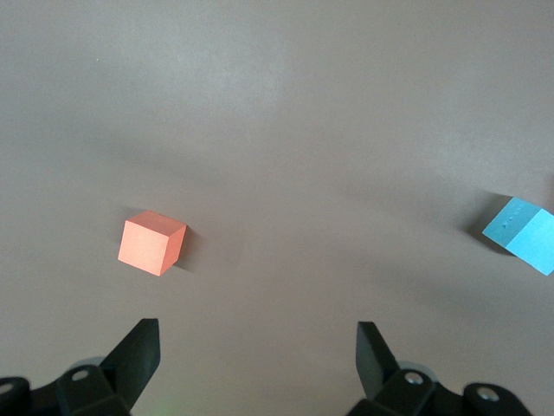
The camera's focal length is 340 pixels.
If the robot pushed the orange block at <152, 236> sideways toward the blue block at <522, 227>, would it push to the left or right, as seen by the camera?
Right.

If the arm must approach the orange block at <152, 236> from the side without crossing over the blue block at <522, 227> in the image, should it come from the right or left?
Left.

